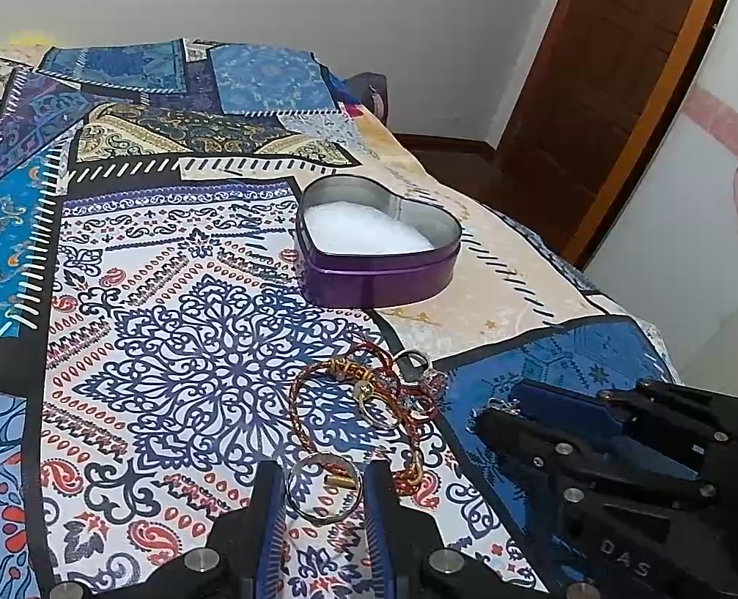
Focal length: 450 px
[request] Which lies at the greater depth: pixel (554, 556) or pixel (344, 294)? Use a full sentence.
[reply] Of pixel (554, 556) and pixel (344, 294), the one sitting further away is pixel (344, 294).
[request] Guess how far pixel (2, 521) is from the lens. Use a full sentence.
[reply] The depth of pixel (2, 521) is 9.2 centimeters.
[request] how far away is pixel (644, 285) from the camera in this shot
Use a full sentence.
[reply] Pixel (644, 285) sits 110.1 centimeters from the camera.
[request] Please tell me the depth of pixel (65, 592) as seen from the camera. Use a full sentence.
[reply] Pixel (65, 592) is at a depth of 5.4 centimeters.
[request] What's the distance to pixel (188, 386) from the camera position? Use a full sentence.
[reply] Pixel (188, 386) is at a depth of 18.1 centimeters.
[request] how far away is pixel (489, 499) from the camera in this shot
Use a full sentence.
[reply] Measured from the camera, pixel (489, 499) is 16.8 centimeters away.
